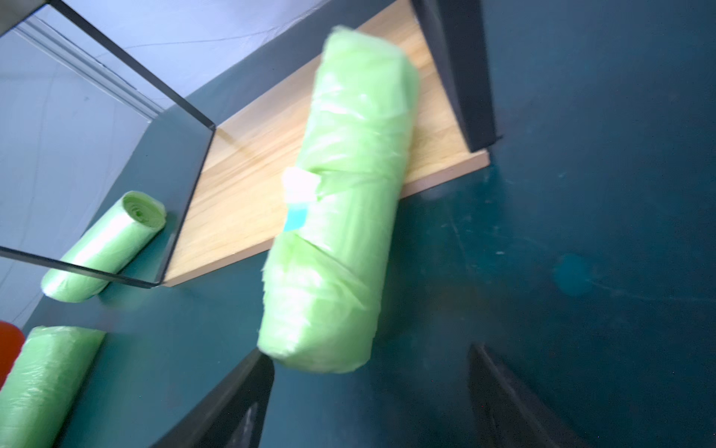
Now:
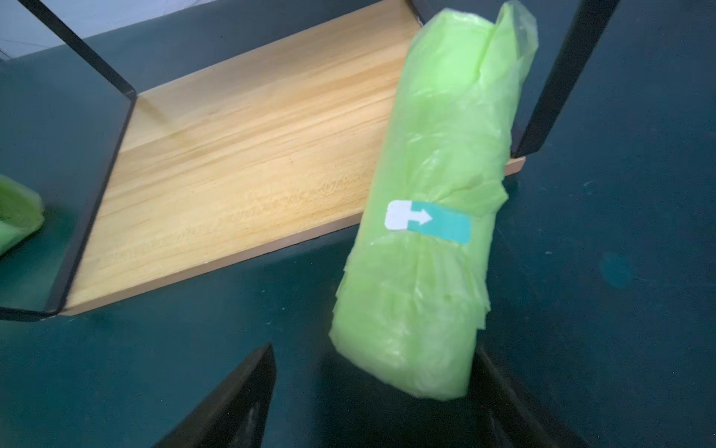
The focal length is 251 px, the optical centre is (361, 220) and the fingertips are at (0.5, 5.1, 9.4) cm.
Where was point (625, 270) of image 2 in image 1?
[586, 276]
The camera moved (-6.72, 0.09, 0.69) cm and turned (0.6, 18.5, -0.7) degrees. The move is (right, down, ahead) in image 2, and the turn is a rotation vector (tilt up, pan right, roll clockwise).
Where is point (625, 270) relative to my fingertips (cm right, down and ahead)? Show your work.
In image 1: (586, 276)
Lens distortion: small
With the camera's turn undone = (586, 276) rotated by (-0.6, -18.5, 0.7) degrees = (469, 270)
Disparity in x = 469 − 625 = -156 px
Pixels from centre = 469 − 361 = 108 px
Depth = (focal length × move right − pixels from centre × move ahead) / disparity = (251 × (-6.72) − 108 × 0.69) / (-156) = (-1686.72 − 74.52) / (-156) = -1761.24 / (-156) = 11.3 cm
Right of the camera ≈ 11.9 cm
Down from the camera ≈ 2.1 cm
From the fingertips = (right, down, depth) − fingertips = (11.9, 2.1, 11.3) − (0.5, 5.1, 9.4) = (11.4, -3.0, 1.9) cm
Between the fingers? no
